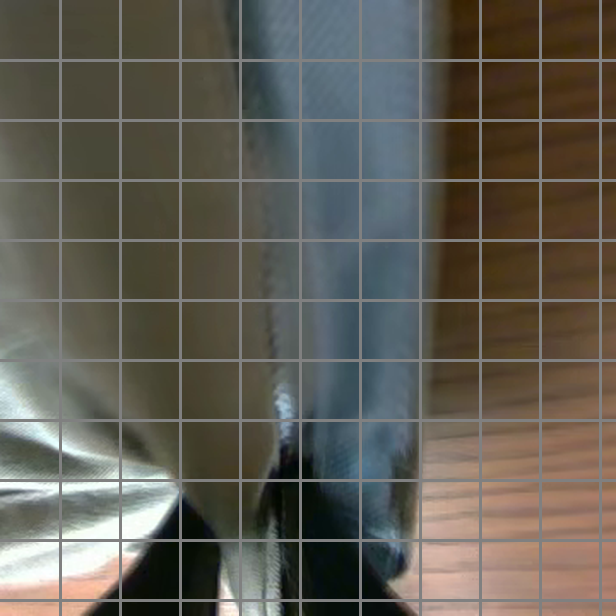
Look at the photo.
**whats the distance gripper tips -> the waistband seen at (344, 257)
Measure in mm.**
~47 millimeters

